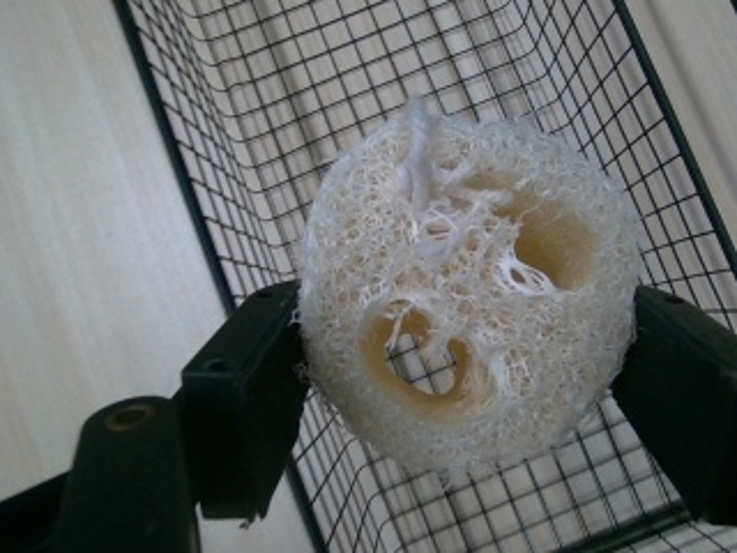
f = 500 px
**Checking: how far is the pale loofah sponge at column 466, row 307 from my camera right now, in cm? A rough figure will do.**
7

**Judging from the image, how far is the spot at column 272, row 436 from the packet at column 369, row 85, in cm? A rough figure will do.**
not in view

